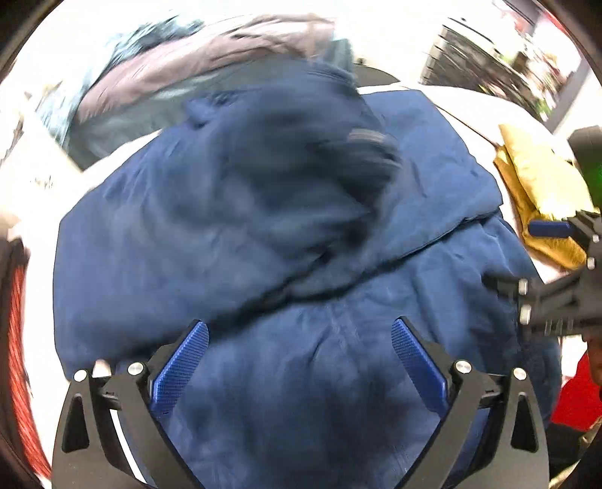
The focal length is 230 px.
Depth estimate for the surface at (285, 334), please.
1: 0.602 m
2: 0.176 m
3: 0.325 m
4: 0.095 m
2: 0.176 m
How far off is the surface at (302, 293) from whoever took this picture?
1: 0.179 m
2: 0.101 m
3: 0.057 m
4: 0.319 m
1: 0.179 m
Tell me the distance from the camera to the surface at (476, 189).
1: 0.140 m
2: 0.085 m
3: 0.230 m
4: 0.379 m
3: 0.230 m
